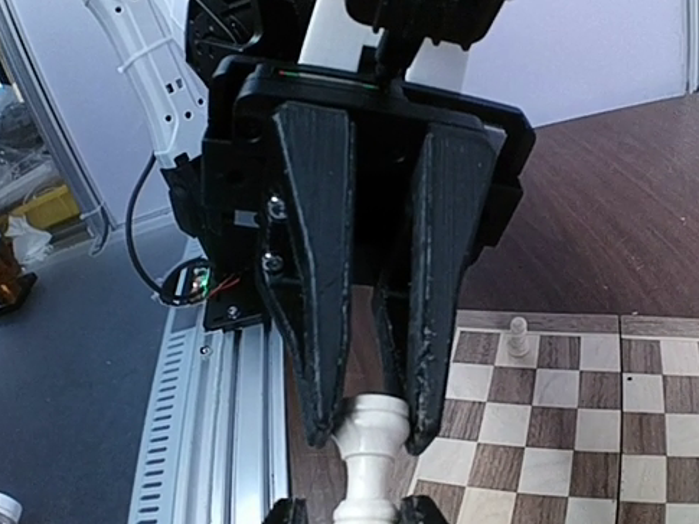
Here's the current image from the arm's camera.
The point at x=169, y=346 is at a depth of 18.0 inches.
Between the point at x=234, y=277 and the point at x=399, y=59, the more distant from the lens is the point at x=234, y=277.
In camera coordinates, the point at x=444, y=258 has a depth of 4.2 inches.
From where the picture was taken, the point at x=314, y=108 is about 4.7 inches away.
